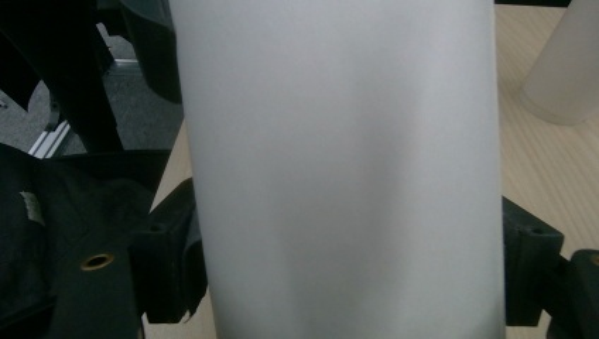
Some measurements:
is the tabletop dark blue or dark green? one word Neither
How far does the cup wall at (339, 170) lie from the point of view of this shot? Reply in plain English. I'd estimate 53 millimetres.
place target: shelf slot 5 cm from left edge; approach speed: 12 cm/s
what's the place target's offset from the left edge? 5 cm
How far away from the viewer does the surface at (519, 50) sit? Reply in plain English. 340 millimetres, roughly.
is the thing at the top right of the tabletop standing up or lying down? standing up
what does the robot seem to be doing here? It seems to be gripping or lining up on a pale cylindrical object at a table.
